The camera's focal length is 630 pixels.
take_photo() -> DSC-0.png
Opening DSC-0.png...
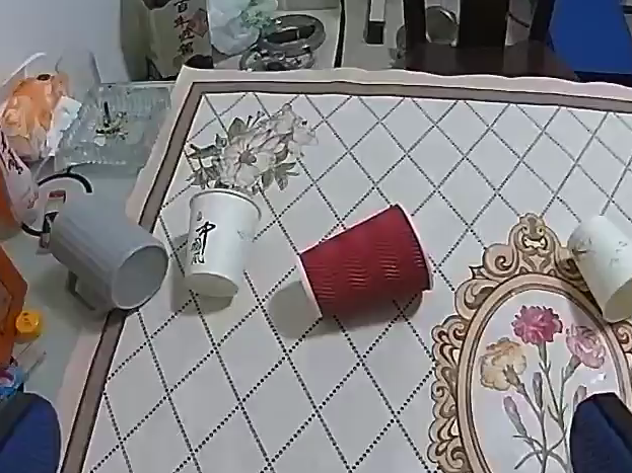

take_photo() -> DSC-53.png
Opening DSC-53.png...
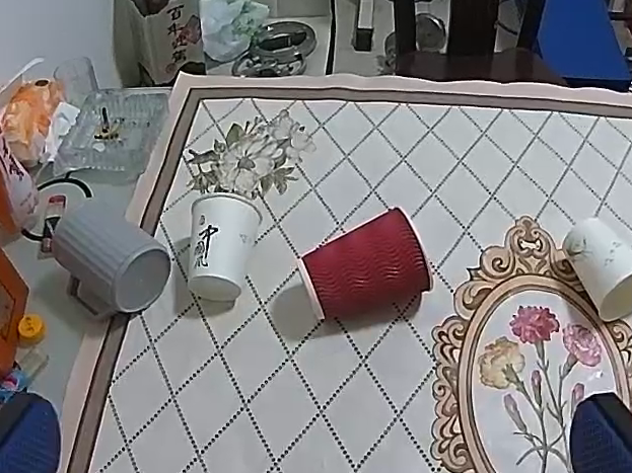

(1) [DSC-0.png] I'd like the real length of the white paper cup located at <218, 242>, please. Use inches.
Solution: Somewhere around 4.1 in.
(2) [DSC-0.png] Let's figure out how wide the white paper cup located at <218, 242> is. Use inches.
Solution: Maybe 2.3 in.
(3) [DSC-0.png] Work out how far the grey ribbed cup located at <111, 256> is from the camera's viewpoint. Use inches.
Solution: Around 21.7 in.
